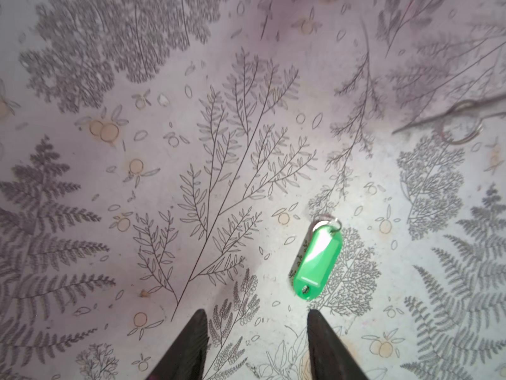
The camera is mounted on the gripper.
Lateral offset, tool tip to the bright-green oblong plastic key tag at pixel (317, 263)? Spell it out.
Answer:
Right: four centimetres
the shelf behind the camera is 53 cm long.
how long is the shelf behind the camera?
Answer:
53 cm
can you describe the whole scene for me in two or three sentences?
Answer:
a green plastic key tag with a metal ring lies on a pale surface printed with ferns, leafy sprigs and small orange berries. two dark gripper fingers reach in from the bottom edge, and a metal ring with a greyish strip or pointed piece sits near the right edge. the top of the view has a purplish tint.
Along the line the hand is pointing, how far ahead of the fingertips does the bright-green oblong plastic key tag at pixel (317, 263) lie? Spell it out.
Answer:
Four centimetres
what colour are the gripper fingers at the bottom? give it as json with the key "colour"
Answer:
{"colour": "black"}
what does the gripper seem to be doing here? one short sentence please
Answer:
it seems to be reaching down to pick up a small item from the patterned surface.
